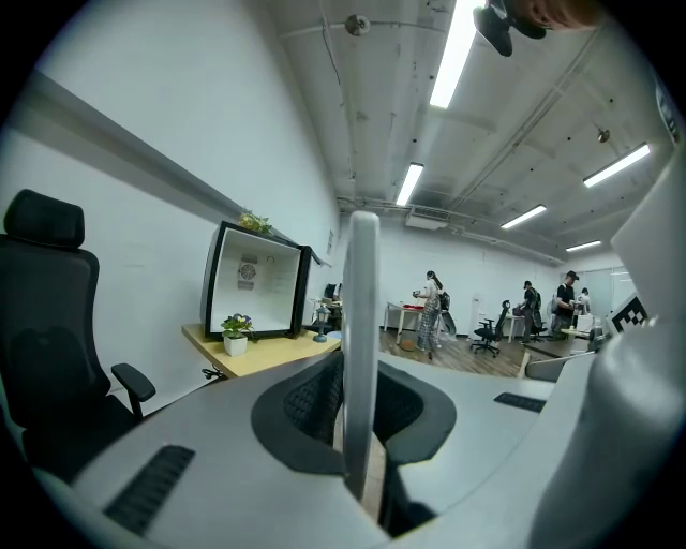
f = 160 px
Estimate the distance between the camera and the point at x=265, y=131.
1) 3.94 meters 2) 2.00 meters 3) 7.78 meters 4) 1.01 meters
4)
What's the depth to the point at x=448, y=141?
1) 2.93 meters 2) 1.26 meters 3) 4.47 meters 4) 1.92 meters
4)
what depth is the point at x=341, y=239 at
1) 2.23 meters 2) 4.31 meters 3) 1.16 meters
2)
